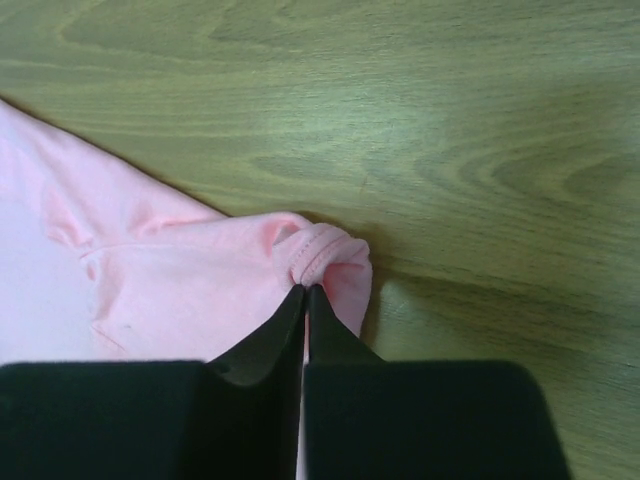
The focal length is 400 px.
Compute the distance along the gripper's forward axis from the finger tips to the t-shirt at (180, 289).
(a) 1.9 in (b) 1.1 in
a
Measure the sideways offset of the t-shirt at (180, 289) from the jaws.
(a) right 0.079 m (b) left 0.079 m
b
